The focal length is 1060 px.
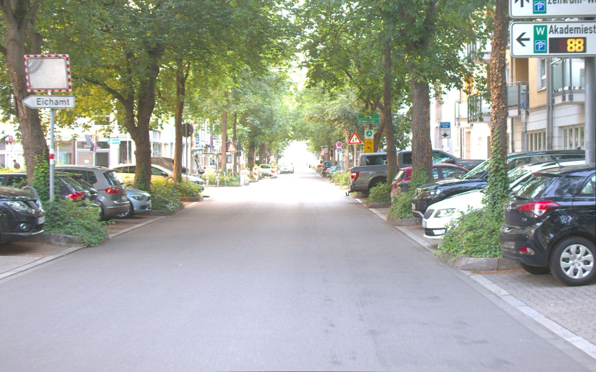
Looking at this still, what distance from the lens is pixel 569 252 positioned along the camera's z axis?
12939 mm

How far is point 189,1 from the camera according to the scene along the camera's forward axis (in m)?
30.3

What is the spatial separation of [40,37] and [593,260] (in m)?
13.3

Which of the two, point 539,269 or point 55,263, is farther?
point 55,263

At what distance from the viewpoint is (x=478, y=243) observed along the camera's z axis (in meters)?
15.8

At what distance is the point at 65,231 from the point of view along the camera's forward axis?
67.4 ft

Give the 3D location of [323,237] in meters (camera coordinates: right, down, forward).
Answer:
(0.58, 1.16, 22.53)

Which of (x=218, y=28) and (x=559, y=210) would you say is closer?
(x=559, y=210)

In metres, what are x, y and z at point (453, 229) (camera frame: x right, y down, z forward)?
(2.59, 0.78, 17.49)

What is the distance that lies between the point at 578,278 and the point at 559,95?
26.5 meters

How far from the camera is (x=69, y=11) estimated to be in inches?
1000

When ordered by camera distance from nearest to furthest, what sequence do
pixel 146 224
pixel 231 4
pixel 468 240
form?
pixel 468 240 → pixel 146 224 → pixel 231 4

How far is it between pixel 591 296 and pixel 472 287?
1.80 meters

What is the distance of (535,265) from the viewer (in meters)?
13.3

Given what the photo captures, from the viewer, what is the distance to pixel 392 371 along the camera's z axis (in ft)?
26.2

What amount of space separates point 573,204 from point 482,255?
108 inches

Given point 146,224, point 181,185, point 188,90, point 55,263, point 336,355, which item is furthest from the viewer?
point 188,90

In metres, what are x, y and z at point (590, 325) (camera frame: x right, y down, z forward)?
(2.88, 1.39, 10.42)

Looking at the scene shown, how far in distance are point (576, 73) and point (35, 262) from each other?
20.4m

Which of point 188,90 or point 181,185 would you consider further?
point 188,90

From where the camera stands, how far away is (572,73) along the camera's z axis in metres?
32.5

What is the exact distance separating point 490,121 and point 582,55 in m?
34.2

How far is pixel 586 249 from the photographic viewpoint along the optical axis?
509 inches
